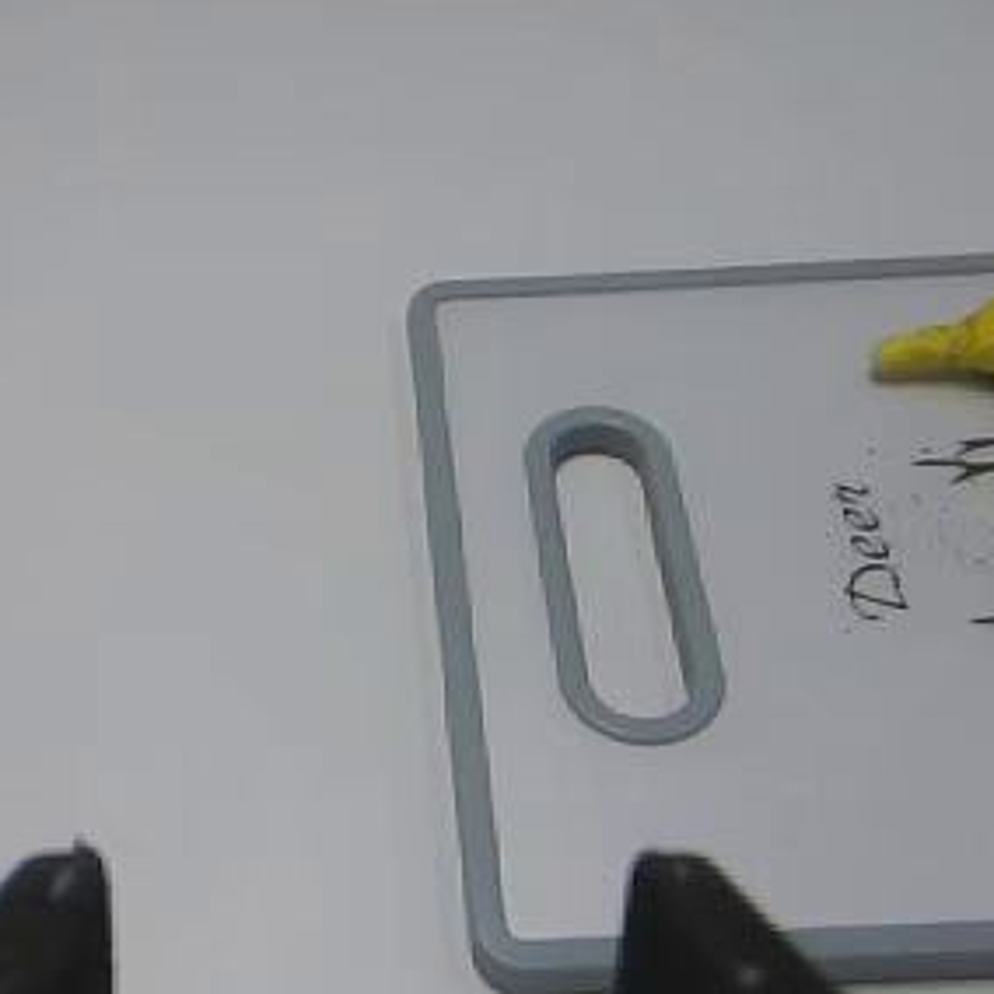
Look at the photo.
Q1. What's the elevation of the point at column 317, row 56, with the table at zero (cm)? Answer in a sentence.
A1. Its height is 0.0 cm.

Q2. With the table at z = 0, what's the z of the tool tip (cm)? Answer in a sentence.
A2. I'd estimate 23.5 cm.

